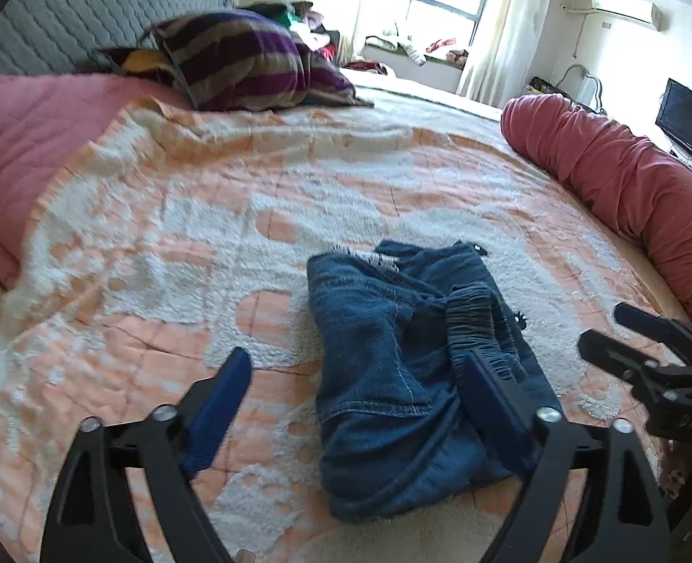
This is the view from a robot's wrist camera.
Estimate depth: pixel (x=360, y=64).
1982 mm
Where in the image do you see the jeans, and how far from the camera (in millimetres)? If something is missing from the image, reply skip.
(x=418, y=385), 161 mm
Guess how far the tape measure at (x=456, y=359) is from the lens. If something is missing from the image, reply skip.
skip
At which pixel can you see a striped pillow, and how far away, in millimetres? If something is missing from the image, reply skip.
(x=244, y=62), 440 mm
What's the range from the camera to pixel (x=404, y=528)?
129 mm
